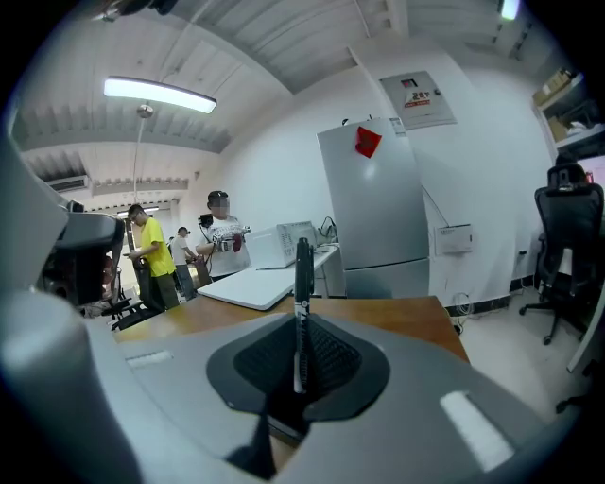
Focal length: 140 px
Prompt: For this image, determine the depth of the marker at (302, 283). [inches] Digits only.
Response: 4.3

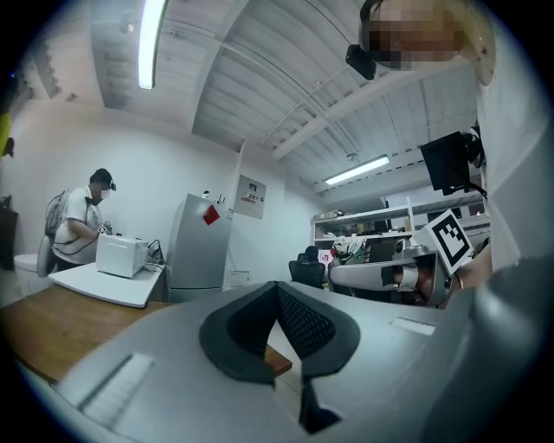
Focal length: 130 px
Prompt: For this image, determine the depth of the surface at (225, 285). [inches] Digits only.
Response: 59.2

